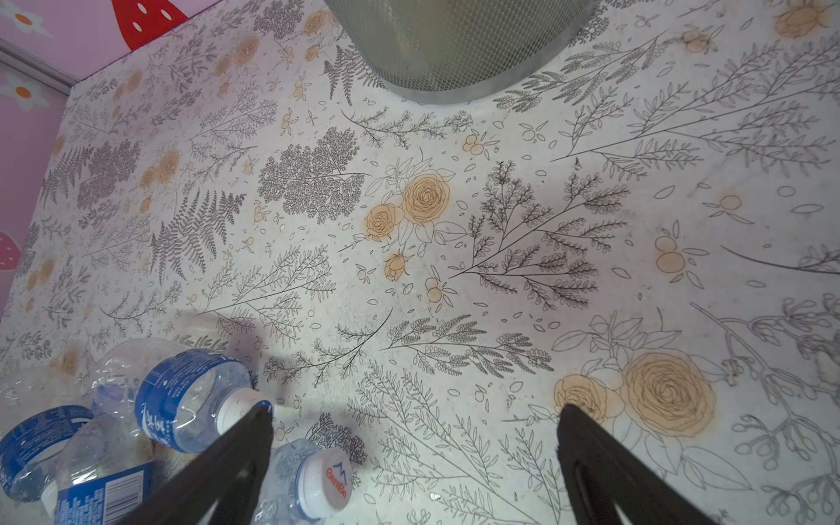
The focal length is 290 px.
Centering the tool tip on the blue-labelled bottle at <190, 400> calls for a sideways translation of 157 millimetres to the left.
The forward distance from the fingertips along the approach axis to the blue-labelled bottle at <190, 400> is 77 millimetres.
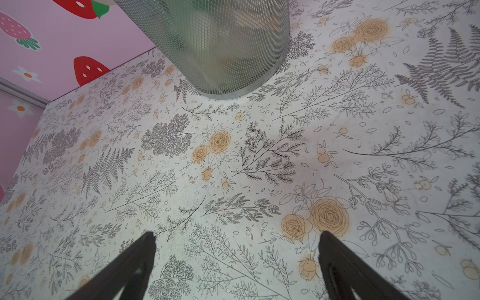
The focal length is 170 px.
Centering the tool tip on the bin at <223, 46> calls for a sideways translation of 20 millimetres to the left.
The forward distance from the fingertips along the approach axis to the bin at <223, 46> is 188 millimetres.
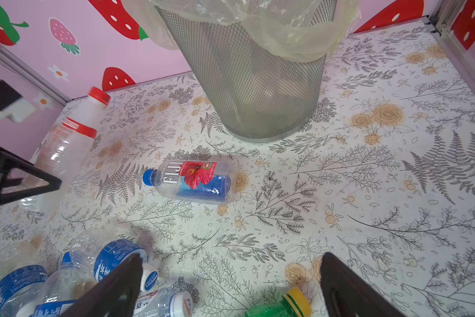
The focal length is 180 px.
Centering the tool tip on the Fiji bottle calls for a sideways translation of 62 millimetres to the left.
The forward distance from the fingertips along the approach axis to the Fiji bottle is 186 millimetres.
